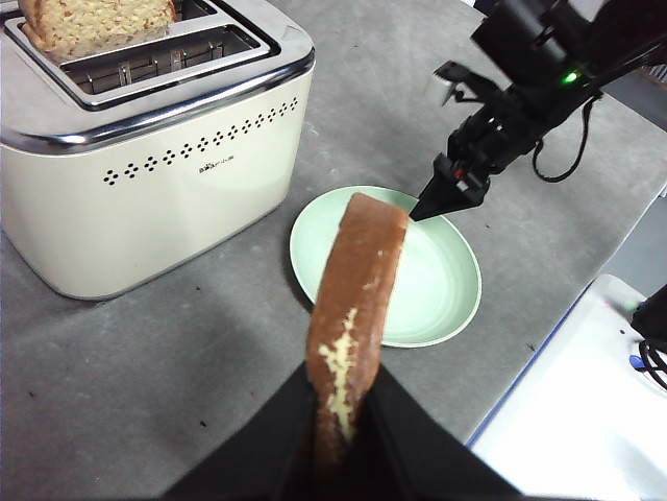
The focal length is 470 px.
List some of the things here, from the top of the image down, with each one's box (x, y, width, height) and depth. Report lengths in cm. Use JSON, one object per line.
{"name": "cream toaster", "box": [0, 0, 315, 300], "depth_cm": 30.0}
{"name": "seeded bread slice", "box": [18, 0, 158, 59], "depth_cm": 32.0}
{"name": "light green plate", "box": [290, 186, 191, 162], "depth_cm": 49.9}

